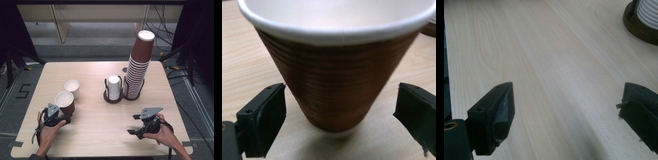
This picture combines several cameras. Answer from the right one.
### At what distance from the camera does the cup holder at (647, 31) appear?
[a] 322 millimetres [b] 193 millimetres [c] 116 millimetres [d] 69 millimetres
b

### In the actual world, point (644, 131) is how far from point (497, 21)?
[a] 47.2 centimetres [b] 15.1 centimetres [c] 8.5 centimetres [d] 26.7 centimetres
d

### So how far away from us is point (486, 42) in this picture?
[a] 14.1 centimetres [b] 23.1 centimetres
b

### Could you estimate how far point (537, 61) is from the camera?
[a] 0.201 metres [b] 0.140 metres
a

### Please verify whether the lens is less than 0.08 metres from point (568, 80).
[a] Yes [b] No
b

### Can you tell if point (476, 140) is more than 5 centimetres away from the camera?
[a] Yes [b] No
a

